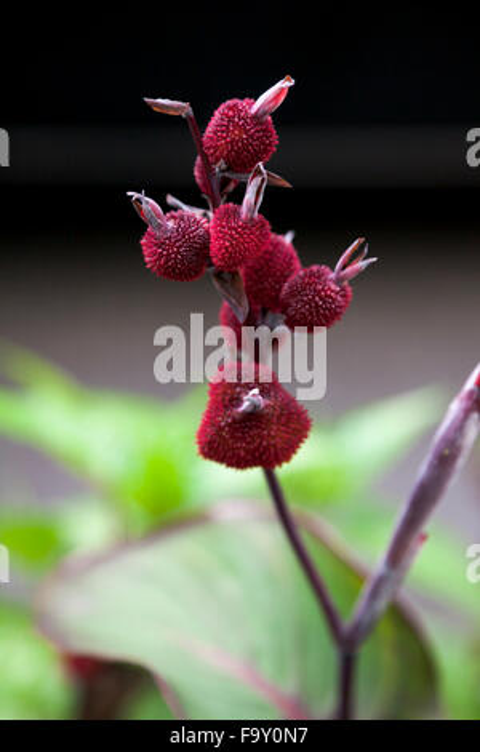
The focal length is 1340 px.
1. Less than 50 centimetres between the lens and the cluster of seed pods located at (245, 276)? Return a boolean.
True
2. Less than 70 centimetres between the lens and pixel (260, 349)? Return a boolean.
True
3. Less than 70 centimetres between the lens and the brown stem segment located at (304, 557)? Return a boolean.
True
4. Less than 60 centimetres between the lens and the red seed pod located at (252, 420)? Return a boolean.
True
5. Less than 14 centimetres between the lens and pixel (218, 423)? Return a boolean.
False
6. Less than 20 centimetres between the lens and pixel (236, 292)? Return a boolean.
False
